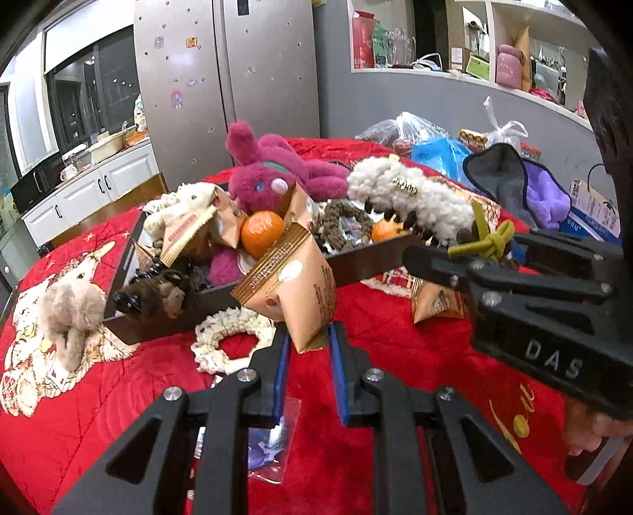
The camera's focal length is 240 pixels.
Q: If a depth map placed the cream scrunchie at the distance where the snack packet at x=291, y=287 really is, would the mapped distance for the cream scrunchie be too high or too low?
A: too low
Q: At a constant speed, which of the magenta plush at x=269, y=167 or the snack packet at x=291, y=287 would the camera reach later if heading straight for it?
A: the magenta plush
